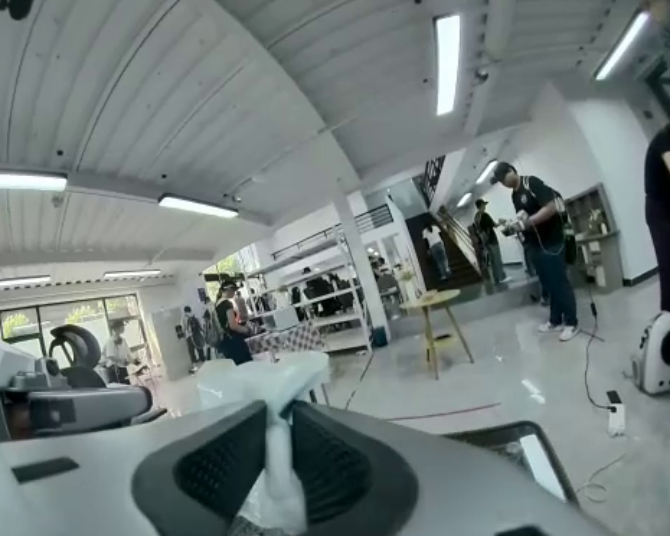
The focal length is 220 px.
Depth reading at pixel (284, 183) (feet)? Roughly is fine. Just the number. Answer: 11
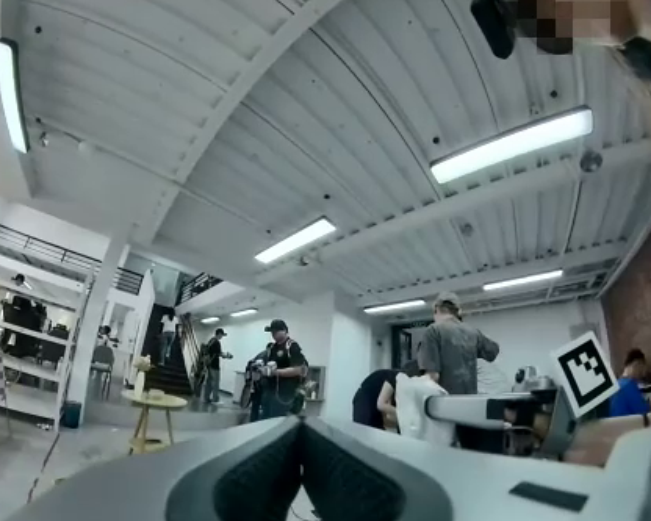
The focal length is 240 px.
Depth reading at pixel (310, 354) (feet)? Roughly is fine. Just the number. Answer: 14
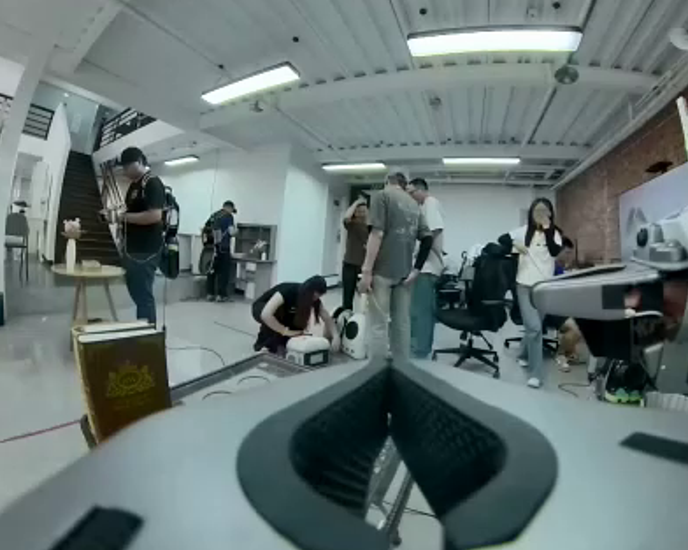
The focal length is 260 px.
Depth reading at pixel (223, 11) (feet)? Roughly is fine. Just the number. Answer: 5
